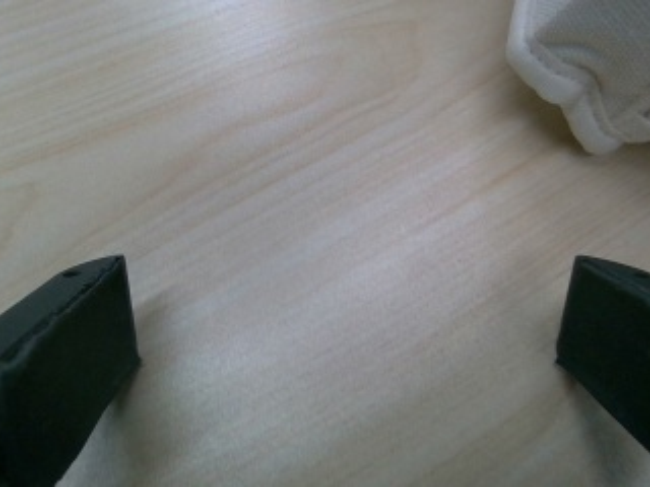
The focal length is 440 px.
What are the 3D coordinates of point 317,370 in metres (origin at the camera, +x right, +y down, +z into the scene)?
(-0.002, 0.028, 0.096)

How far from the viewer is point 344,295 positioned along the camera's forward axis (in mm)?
104

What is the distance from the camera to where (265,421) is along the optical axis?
0.299 ft

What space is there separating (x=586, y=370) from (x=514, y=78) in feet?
0.308

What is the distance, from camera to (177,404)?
0.300 feet

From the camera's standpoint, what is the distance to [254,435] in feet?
0.295

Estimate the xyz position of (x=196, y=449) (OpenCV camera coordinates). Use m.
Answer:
(-0.026, 0.042, 0.088)

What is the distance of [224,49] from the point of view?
139mm

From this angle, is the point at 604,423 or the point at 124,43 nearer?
the point at 604,423

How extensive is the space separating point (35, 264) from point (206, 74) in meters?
0.074

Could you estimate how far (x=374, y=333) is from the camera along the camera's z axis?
0.101 meters

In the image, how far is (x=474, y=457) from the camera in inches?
3.57

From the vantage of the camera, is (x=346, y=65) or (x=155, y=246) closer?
(x=155, y=246)

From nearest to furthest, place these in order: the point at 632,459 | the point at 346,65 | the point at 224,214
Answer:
the point at 632,459
the point at 224,214
the point at 346,65

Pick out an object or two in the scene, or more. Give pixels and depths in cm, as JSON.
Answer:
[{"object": "pencil case", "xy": [624, 70], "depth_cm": 10.5}]

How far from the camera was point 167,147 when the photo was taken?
121 mm

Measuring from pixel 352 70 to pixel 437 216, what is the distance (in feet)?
0.184
